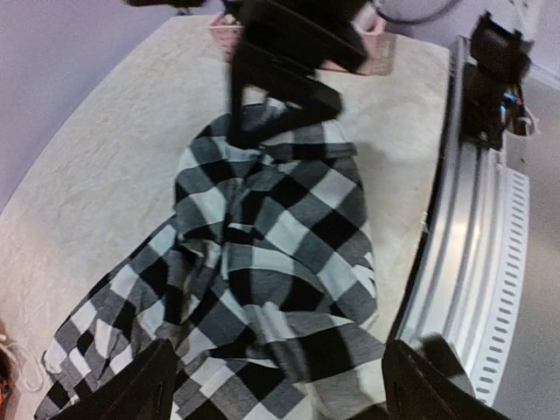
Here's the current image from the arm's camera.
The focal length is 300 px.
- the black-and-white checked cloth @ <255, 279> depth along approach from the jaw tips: 152 mm.
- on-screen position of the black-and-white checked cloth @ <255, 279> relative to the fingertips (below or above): Above.
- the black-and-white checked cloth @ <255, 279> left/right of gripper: Left.
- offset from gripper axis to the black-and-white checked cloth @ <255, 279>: Left: 21 mm, then down: 87 mm.
